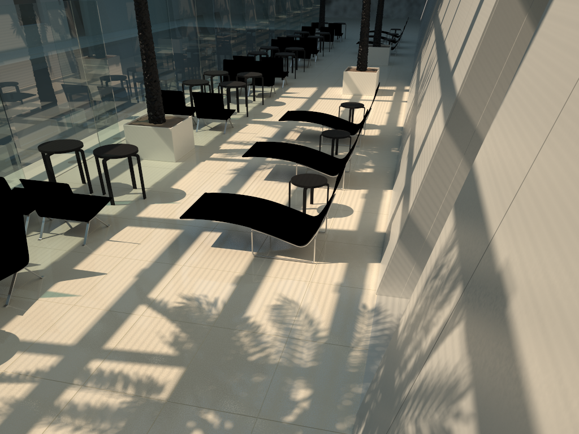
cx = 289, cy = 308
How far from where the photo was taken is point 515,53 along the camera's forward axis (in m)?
4.14

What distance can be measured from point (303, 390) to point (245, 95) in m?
12.8

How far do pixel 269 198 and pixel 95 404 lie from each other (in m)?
4.89

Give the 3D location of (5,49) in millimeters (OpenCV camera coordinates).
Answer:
(-4263, -3892, 7397)

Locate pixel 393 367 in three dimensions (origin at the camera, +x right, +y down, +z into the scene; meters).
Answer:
(0.68, 0.38, 3.22)

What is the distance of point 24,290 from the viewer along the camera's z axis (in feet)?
18.9

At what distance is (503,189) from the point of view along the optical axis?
6.84ft

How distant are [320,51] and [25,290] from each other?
69.6 ft

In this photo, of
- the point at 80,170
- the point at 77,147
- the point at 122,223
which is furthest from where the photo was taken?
the point at 80,170

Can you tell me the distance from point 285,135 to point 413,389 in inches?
386

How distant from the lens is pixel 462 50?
5.15 m

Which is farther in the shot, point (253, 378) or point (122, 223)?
point (122, 223)

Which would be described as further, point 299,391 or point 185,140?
point 185,140

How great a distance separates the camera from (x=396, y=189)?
25.3 ft

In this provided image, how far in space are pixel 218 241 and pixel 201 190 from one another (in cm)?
199

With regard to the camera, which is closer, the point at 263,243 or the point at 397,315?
the point at 397,315

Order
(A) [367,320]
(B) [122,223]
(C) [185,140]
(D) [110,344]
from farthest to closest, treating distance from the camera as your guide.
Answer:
(C) [185,140] → (B) [122,223] → (A) [367,320] → (D) [110,344]

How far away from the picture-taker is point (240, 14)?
51.9ft

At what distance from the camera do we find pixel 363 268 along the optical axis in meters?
6.27

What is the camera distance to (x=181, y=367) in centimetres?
467

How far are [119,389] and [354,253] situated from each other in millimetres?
3556

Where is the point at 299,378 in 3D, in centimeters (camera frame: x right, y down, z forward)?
(10, 64, 456)

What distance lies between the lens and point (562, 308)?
1.25m
